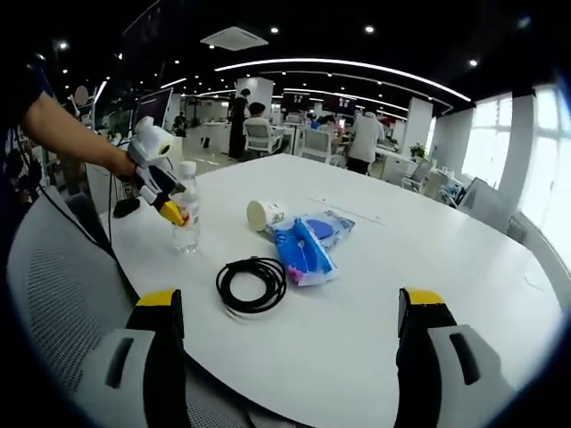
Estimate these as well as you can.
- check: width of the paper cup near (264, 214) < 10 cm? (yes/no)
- Yes.
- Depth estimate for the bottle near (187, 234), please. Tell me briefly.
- Maybe 31.6 cm.
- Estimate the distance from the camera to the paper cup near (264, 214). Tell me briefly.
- Depth: 41.4 cm.
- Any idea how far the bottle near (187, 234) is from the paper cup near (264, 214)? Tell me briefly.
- Around 17.1 cm.
